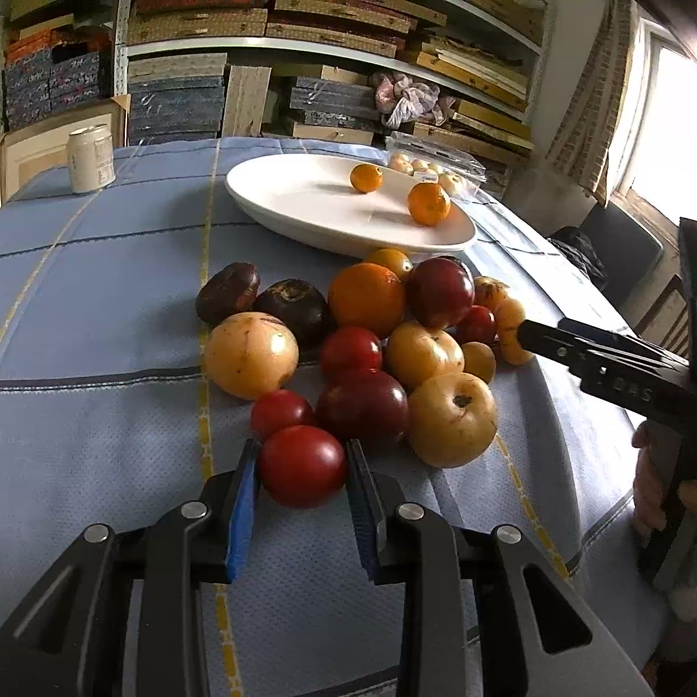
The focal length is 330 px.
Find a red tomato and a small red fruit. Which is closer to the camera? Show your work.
Red tomato: at (300, 463), depth ≈ 10.3 cm
Small red fruit: at (279, 410), depth ≈ 13.3 cm
Compare the depths: 10.3 < 13.3
Closer to the camera: red tomato
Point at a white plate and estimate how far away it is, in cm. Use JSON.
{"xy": [303, 197], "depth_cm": 32.8}
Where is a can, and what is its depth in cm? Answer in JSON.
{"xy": [88, 146], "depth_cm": 27.6}
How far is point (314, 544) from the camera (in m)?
0.12
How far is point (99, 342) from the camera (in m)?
0.17
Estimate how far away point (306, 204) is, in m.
0.32
